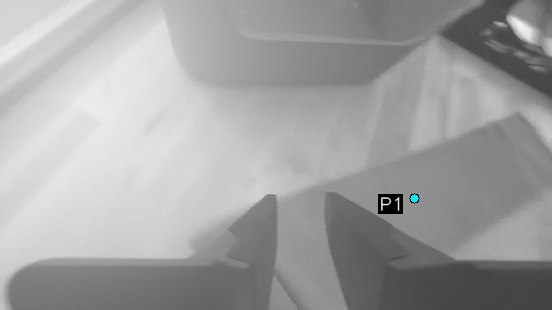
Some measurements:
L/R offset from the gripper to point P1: 12 cm to the right
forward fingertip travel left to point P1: 15 cm
